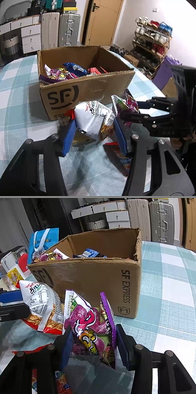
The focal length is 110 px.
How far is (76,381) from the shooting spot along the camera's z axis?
0.390 ft

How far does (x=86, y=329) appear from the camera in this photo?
4.25 inches

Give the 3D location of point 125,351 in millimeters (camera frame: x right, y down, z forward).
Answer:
(22, 42, 72)

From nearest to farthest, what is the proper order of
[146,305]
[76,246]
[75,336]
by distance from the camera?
[75,336], [146,305], [76,246]

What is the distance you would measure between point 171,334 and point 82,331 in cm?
14.8

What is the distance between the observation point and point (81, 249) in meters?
0.301

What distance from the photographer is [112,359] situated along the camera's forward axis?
0.100m

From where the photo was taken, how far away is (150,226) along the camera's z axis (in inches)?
48.86

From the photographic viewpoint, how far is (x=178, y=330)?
0.141m

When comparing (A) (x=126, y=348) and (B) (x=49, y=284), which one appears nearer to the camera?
(A) (x=126, y=348)

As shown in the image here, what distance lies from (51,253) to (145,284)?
0.218m

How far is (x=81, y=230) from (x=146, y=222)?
1397mm

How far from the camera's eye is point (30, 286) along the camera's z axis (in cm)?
12.9

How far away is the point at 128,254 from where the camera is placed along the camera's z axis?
25.9 centimetres

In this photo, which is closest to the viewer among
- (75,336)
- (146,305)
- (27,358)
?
(27,358)

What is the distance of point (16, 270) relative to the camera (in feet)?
1.618

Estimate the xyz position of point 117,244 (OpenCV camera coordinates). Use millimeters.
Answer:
(50, -133, 249)

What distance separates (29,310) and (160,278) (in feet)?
0.937

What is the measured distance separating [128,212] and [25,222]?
2935 mm

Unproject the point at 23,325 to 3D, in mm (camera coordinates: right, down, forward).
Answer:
(-188, 74, 214)

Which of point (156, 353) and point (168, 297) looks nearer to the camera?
point (156, 353)

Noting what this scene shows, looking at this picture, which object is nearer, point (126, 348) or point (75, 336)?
point (126, 348)

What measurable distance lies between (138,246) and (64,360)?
0.154 metres
